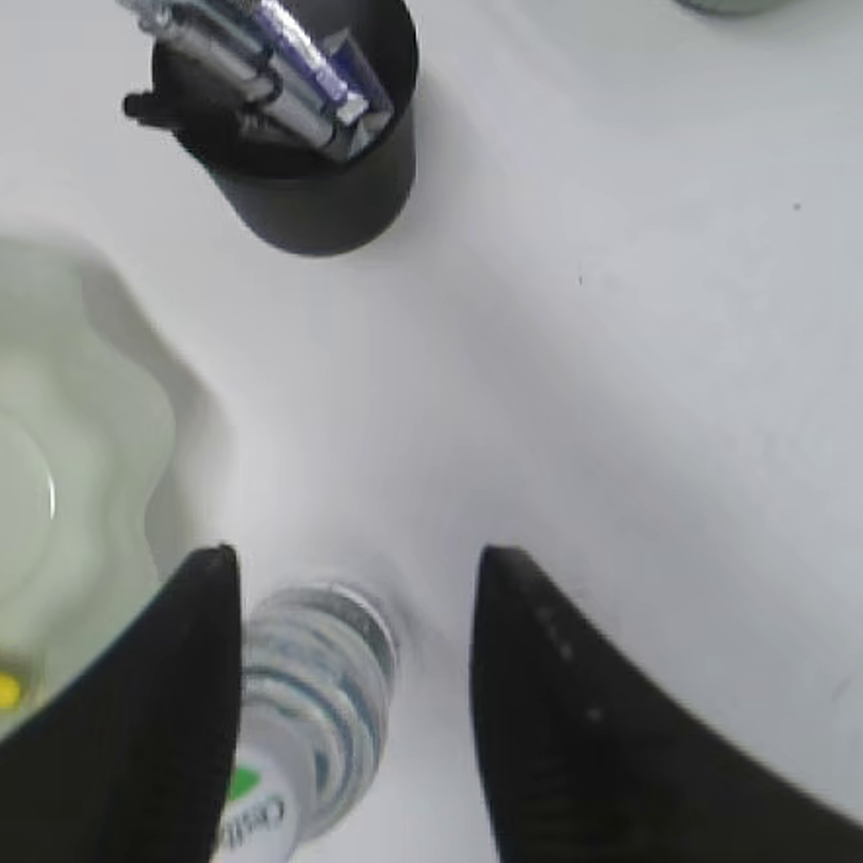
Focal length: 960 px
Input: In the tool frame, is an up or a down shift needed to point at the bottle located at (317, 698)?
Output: down
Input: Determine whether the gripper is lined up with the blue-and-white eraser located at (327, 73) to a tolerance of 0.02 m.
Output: No
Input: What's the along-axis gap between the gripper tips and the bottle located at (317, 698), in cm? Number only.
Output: 9.1
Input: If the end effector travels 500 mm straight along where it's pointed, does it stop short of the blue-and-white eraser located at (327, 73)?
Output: No
